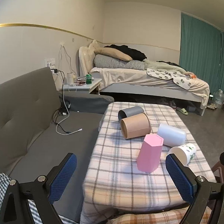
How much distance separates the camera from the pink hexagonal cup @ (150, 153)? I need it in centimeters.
25.4 cm

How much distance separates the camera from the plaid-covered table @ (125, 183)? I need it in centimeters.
25.3 cm

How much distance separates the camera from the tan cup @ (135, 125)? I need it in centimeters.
38.1 cm

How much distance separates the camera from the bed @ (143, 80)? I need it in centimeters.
161.7 cm

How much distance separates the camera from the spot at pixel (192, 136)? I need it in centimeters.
117.3 cm

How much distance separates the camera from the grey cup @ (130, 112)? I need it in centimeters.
46.4 cm

